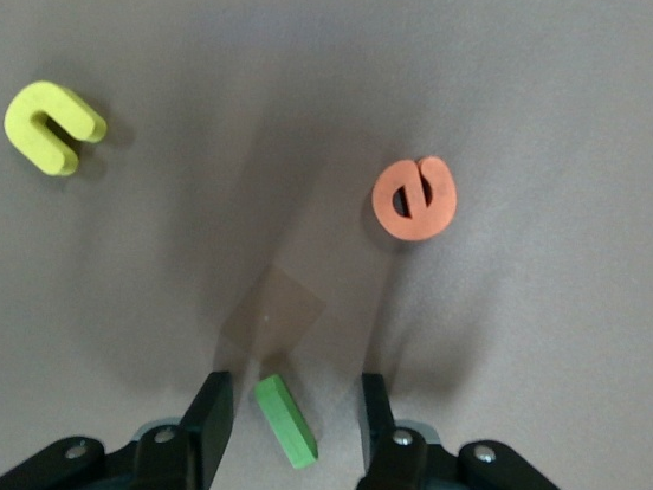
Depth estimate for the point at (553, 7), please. about 13.9 cm
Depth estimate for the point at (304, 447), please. about 15.3 cm
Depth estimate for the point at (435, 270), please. about 15.2 cm
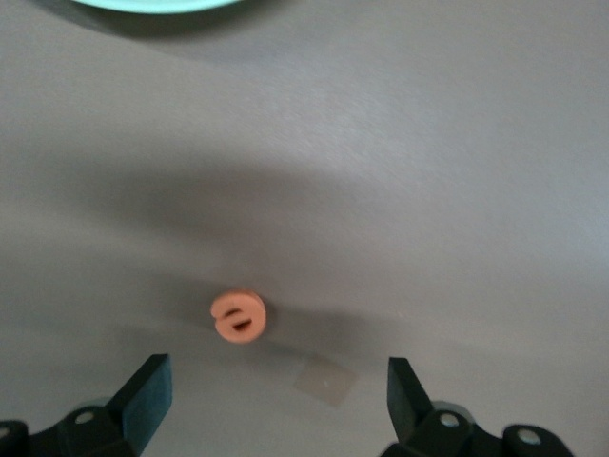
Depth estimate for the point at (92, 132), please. about 16.8 cm
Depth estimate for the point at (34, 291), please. about 18.0 cm
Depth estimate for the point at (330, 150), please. about 17.6 cm
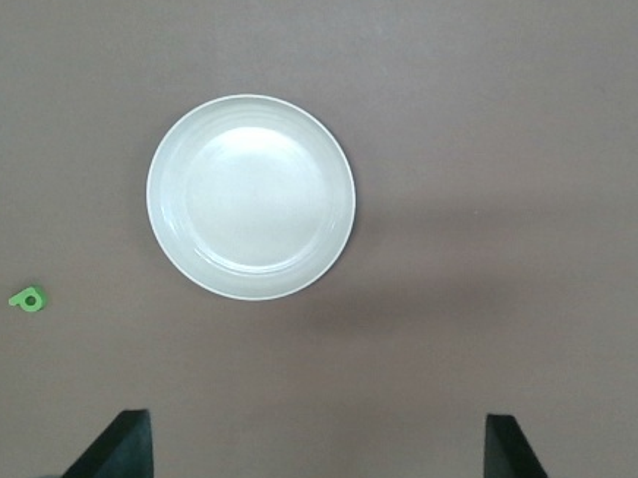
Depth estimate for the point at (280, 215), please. about 56.7 cm
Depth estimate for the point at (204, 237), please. about 57.6 cm
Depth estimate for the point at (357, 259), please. about 57.4 cm
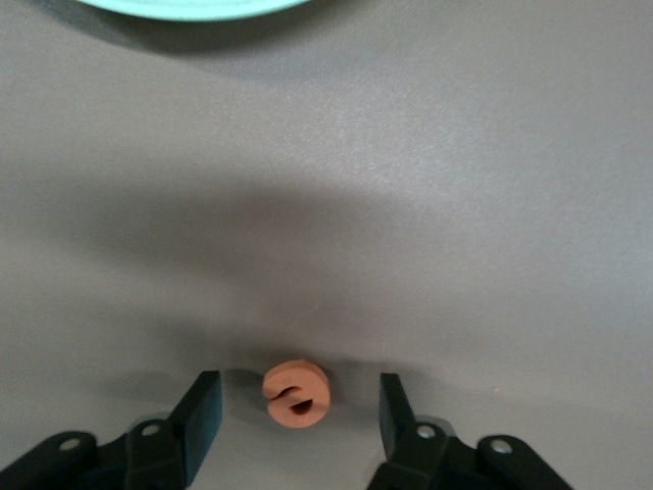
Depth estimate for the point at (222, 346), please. about 15.8 cm
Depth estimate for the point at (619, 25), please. about 14.5 cm
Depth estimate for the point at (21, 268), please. about 15.1 cm
